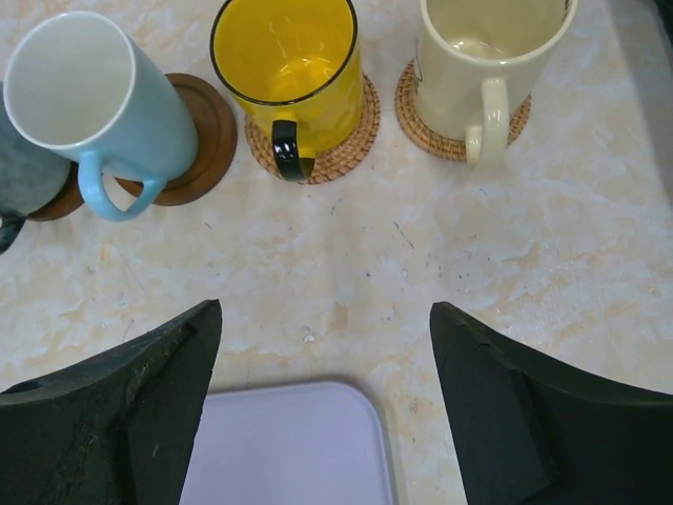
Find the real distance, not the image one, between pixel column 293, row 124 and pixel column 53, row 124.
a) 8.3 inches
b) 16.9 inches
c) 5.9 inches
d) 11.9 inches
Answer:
c
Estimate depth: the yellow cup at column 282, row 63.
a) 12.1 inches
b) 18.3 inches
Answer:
a
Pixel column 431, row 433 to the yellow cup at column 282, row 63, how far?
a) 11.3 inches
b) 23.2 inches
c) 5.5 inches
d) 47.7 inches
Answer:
a
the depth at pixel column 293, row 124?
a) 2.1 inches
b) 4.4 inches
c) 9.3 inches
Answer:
c
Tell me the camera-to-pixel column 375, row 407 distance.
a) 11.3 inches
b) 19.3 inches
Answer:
a
